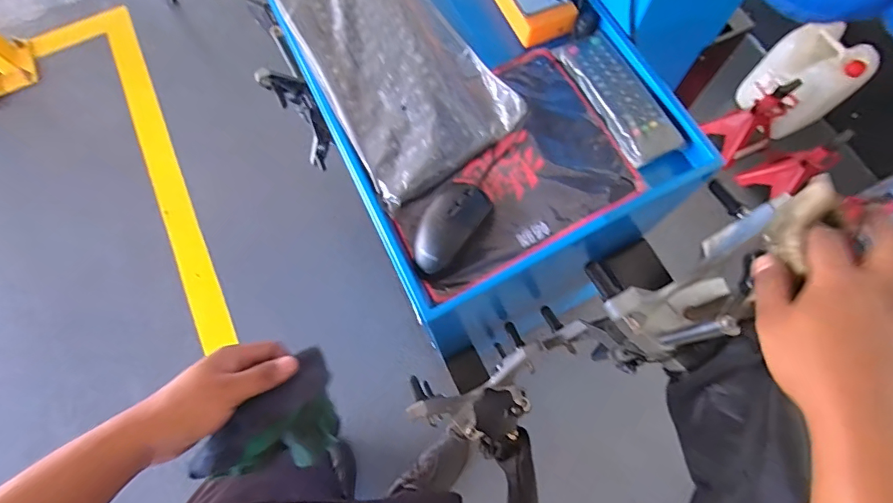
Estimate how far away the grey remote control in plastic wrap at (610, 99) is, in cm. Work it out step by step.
Edge pixels: (575, 40), (659, 156)
Physical size: about 15.6 cm
Size in pixels = sqrt((659 - 575)^2 + (156 - 40)^2) = 143 px
Focal length: about 450 px
Depth = focal length * physical size / size in pixels = 450 * 15.6 / 143 = 49.1 cm
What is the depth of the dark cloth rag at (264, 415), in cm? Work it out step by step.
Edge pixels: (188, 476), (322, 352)
Physical size: about 16.9 cm
Size in pixels = sqrt((322 - 188)^2 + (476 - 352)^2) = 183 px
Depth = focal length * physical size / size in pixels = 450 * 16.9 / 183 = 41.6 cm
